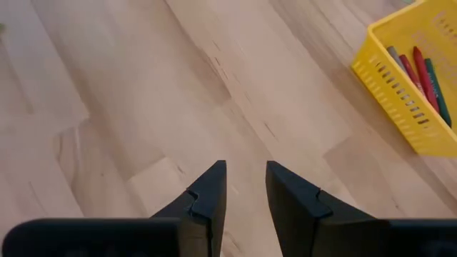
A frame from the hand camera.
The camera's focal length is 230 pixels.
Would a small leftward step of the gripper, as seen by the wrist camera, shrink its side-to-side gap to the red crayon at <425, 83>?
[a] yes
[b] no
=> [b]
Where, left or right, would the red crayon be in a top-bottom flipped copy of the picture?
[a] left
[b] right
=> [b]
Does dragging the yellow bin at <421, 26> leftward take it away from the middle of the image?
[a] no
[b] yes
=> [a]
